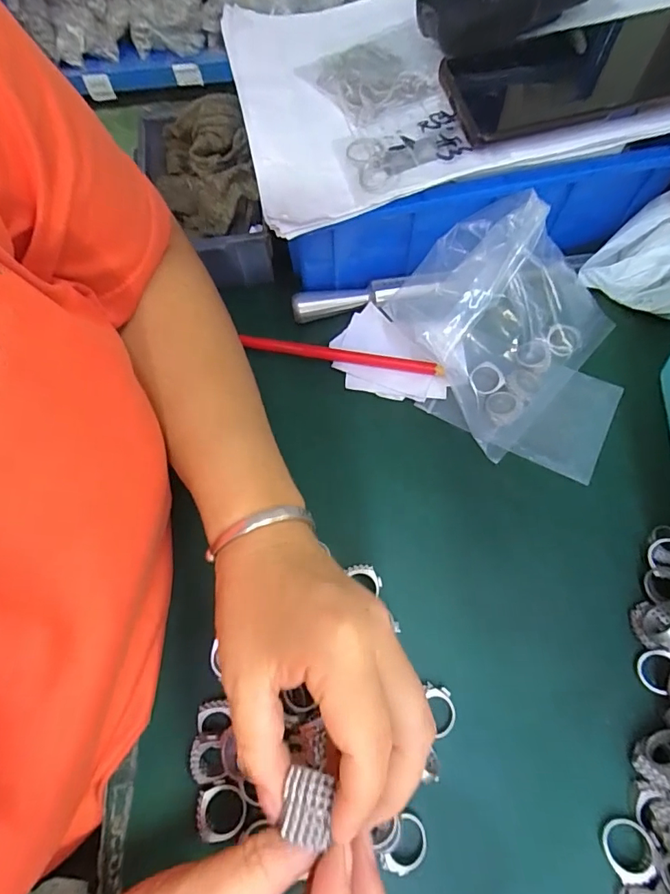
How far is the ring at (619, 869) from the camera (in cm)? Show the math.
Edge pixels: (625, 817), (625, 885)
Real size ≈ 3.3 cm
Size in the image = 885 - 817 = 68 px
Focal length ≈ 470 px
Depth = focal length * real size / size in the image = 470 * 3.3 / 68 = 22.8 cm
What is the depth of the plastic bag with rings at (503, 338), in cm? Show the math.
Edge pixels: (447, 232), (587, 485)
Real size ≈ 19.0 cm
Size in the image = sqrt((587 - 447)^2 + (485 - 232)^2) = 289 px
Depth = focal length * real size / size in the image = 470 * 19.0 / 289 = 30.9 cm
